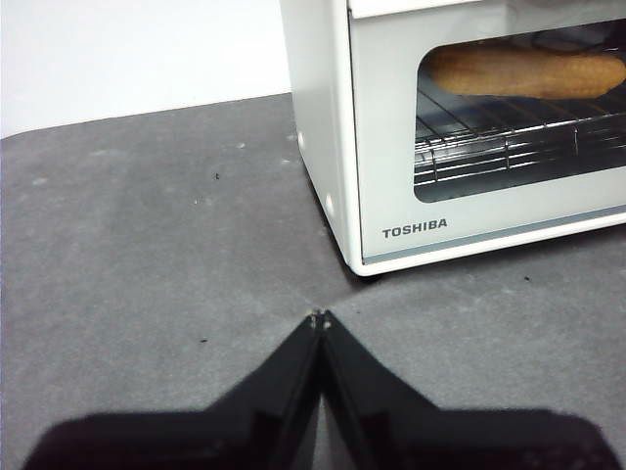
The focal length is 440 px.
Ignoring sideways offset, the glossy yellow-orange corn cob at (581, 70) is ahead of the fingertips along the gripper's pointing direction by 17 centimeters.
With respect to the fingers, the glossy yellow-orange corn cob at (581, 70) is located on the right.
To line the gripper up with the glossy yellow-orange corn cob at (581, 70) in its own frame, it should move 15 centimeters to the right and 7 centimeters up.
